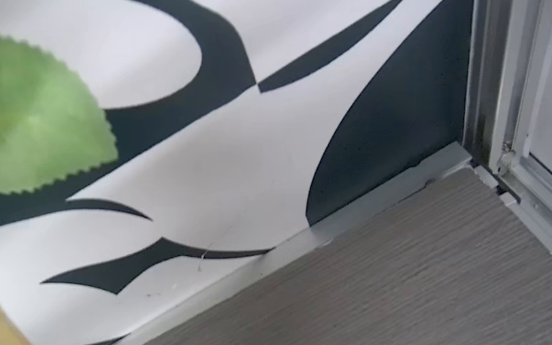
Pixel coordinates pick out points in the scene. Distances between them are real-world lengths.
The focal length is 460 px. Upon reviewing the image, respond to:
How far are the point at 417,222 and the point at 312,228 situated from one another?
0.260 ft

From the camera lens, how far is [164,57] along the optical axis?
0.828 ft

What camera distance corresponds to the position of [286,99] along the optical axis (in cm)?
30.3

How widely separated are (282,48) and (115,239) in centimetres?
15.8

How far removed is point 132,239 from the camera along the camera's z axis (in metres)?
0.313

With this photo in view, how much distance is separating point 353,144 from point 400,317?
0.120 metres

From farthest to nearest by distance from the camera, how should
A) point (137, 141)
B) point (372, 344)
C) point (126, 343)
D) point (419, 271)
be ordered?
point (126, 343), point (419, 271), point (372, 344), point (137, 141)

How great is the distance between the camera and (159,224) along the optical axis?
1.031 ft

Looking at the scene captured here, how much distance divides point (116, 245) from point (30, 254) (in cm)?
5.7

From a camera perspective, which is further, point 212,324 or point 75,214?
point 212,324

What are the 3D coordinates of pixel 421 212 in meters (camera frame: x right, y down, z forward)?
(0.107, 0.031, 0.363)

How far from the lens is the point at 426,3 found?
1.011 feet

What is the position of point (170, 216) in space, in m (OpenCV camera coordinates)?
(-0.076, 0.030, 0.315)

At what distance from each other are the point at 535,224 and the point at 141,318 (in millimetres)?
301

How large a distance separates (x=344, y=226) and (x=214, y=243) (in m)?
0.106

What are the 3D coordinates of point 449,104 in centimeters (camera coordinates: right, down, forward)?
(12.4, -4.2, 37.2)

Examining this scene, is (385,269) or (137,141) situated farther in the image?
(385,269)

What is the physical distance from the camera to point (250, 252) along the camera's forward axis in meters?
0.370

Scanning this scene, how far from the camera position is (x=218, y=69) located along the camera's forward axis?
0.271m

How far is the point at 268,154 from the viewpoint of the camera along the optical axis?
32.2cm

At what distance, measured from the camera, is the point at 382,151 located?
36.8cm

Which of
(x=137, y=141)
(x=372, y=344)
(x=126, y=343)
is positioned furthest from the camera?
(x=126, y=343)

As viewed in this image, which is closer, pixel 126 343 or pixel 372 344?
pixel 372 344
